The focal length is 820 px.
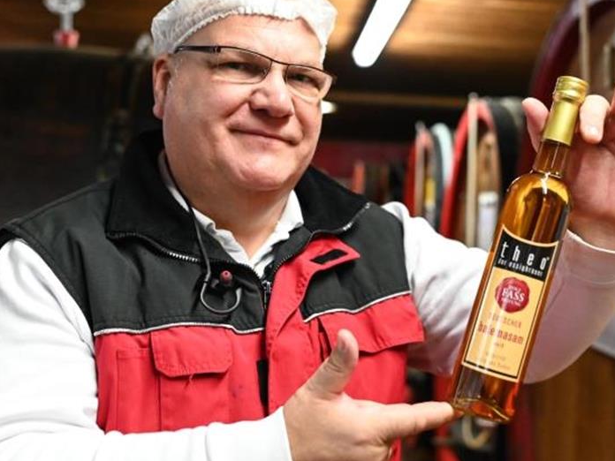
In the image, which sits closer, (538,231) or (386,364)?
(538,231)

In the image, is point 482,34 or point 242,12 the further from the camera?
point 482,34

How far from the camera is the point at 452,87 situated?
1275 millimetres

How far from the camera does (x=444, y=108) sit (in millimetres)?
1511

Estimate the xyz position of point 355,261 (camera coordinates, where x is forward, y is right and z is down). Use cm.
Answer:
(89, 5, 3)

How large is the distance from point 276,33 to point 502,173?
1598 mm

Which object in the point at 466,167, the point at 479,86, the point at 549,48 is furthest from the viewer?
the point at 466,167

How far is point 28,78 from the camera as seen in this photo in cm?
123

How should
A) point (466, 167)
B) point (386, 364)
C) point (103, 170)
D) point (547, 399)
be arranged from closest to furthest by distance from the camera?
point (386, 364)
point (103, 170)
point (547, 399)
point (466, 167)

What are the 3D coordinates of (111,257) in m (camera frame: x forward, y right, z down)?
(0.82, -0.19, 0.03)

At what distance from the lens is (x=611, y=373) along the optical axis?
1706 mm

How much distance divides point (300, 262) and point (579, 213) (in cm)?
28

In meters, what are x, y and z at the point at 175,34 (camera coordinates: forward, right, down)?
(0.76, -0.12, -0.18)

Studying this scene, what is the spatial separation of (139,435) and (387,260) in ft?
1.13

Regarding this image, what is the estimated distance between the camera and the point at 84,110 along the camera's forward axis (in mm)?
1217

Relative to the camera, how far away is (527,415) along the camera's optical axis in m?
2.09

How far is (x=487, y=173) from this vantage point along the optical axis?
2619 mm

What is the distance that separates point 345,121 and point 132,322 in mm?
300

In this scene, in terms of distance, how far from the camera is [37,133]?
117cm

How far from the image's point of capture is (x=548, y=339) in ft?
2.94

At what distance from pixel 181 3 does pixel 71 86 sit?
532 mm

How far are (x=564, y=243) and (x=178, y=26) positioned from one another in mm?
429

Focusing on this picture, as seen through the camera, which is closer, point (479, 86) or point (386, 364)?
point (386, 364)
